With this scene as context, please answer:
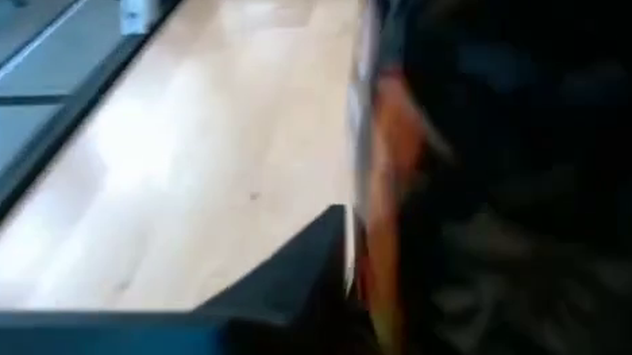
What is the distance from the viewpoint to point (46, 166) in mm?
285

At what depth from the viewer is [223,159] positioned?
0.863ft

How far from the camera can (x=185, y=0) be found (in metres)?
0.437

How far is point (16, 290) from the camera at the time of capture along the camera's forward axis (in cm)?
21.5

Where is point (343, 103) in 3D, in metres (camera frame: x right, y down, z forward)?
(0.018, -0.049, 0.284)

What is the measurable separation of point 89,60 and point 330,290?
36.3 cm

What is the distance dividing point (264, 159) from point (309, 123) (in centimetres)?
3.9

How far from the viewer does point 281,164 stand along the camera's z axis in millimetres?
253

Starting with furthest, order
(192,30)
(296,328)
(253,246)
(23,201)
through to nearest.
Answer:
(192,30) → (23,201) → (253,246) → (296,328)

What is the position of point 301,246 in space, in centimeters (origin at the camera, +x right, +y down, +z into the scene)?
(-0.2, 1.2, 8.1)

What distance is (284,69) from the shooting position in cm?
32.4

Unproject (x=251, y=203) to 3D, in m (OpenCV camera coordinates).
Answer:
(-0.033, 0.013, 0.235)

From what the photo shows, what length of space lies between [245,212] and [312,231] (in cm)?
14.7

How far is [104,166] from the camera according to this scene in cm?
27.5

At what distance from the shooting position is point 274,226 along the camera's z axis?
22.1 cm

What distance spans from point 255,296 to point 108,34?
40.2cm

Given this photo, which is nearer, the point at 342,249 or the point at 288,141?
the point at 342,249

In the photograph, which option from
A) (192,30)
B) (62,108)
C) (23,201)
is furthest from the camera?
(192,30)

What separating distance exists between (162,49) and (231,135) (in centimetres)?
14.6

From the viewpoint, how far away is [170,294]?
20.1cm

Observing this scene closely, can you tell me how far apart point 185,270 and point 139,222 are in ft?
0.153

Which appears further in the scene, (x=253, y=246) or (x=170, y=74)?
(x=170, y=74)

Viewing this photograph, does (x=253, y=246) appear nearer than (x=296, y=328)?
No
